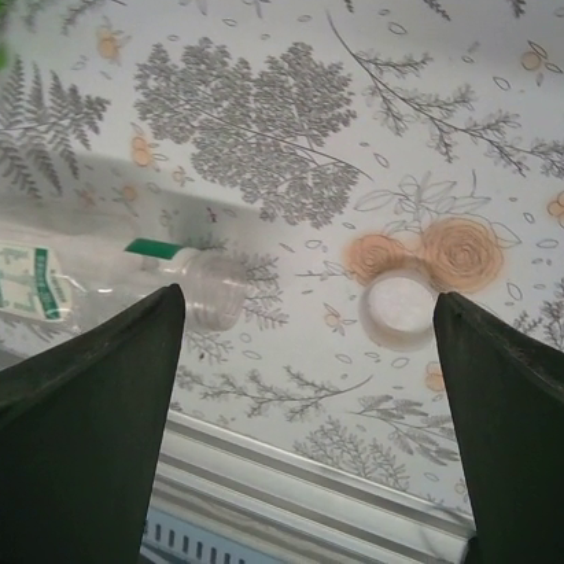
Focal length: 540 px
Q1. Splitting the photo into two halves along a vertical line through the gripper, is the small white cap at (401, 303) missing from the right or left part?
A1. left

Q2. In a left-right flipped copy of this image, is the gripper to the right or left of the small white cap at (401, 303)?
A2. right

